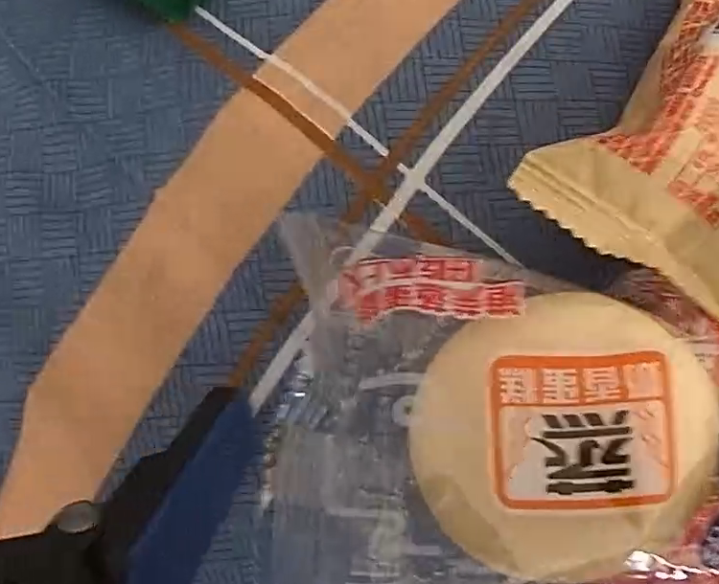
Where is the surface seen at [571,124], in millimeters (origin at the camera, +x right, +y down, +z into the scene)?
(50, -40, 130)

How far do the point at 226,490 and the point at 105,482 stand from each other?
42 mm

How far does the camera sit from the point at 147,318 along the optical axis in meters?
0.128

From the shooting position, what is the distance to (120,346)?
12.8 centimetres

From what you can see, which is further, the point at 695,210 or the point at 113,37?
the point at 113,37

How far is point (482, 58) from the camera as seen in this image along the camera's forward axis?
0.429ft

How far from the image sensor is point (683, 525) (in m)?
0.080

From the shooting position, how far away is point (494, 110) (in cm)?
13.0

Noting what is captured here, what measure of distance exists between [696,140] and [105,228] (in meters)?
0.128

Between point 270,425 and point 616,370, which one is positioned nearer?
point 616,370

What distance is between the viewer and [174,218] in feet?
0.423

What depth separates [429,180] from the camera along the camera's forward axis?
12.9 centimetres

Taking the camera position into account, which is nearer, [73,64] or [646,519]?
[646,519]

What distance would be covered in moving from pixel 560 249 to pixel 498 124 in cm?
3.2

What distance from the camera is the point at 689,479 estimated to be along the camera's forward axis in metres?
0.079

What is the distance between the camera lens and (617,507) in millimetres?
78

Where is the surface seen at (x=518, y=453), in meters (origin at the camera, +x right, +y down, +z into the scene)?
(0.022, 0.024, 0.082)

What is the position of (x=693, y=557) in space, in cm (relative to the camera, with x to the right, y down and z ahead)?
(5.5, 4.9, 8.3)

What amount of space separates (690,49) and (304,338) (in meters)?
0.103

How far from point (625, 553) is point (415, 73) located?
0.110 m

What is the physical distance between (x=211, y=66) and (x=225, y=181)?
0.029m
